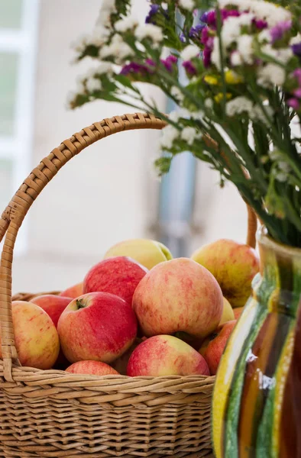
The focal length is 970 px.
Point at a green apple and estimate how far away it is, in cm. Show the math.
Location: (141, 251)
Endpoints: (108, 249), (172, 256)
Apparent size = √((172 - 108)² + (256 - 249)²) = 64 px
Physical size ≈ 6.3 cm
Depth = focal length × physical size / apparent size = 970 × 6.3 / 64 = 95.5 cm
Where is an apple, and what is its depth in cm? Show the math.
Location: (178, 300)
Endpoints: (133, 301), (222, 299)
Apparent size = √((222 - 133)² + (301 - 299)²) = 89 px
Physical size ≈ 7.6 cm
Depth = focal length × physical size / apparent size = 970 × 7.6 / 89 = 82.8 cm
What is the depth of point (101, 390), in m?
0.73
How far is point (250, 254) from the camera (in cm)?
94.0
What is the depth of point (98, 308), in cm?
81.0
